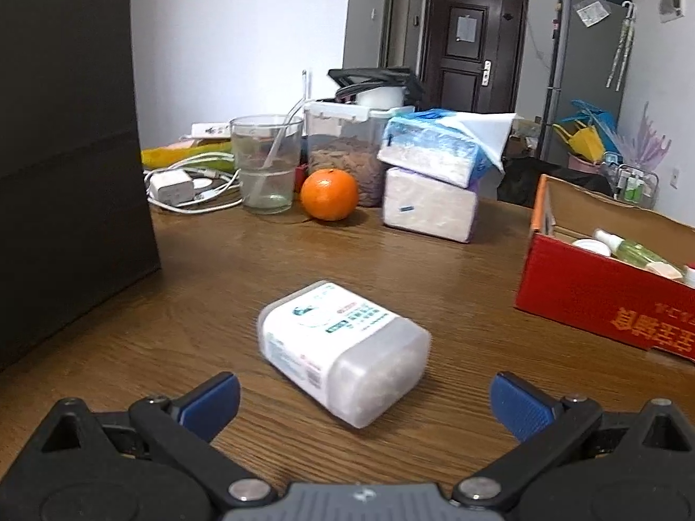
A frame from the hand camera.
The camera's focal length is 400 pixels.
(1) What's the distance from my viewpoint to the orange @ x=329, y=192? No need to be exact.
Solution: 42 cm
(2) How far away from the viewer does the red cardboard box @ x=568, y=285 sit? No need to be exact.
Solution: 28 cm
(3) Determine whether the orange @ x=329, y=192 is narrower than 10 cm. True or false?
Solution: True
